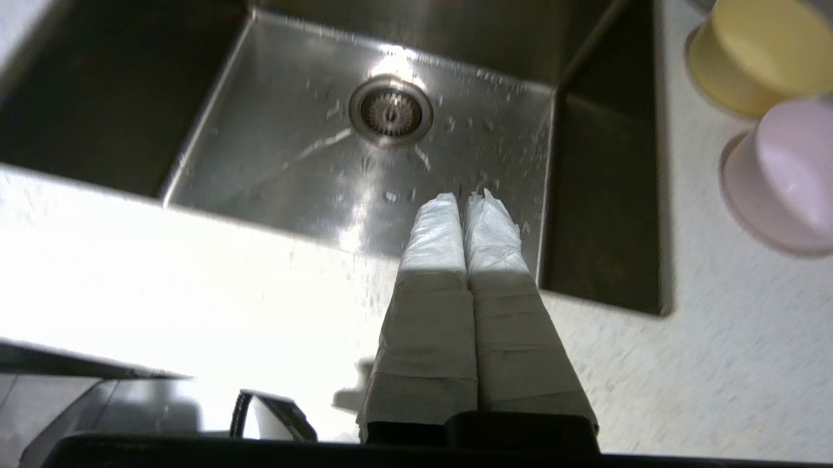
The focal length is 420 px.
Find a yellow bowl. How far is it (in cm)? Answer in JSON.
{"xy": [762, 44], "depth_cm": 35.3}
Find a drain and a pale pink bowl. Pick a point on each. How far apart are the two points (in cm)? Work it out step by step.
Drain: at (392, 114), depth ≈ 60.2 cm
Pale pink bowl: at (776, 194), depth ≈ 29.7 cm
Offset across the image ≈ 32.9 cm
Depth offset = 60.2 - 29.7 = 30.5 cm
Total distance = √(offset across the image² + depth offset²) = √(32.9² + 30.5²) = 44.9 cm
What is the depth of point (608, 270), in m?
0.396
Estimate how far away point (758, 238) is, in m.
0.326
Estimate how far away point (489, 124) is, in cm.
62.1
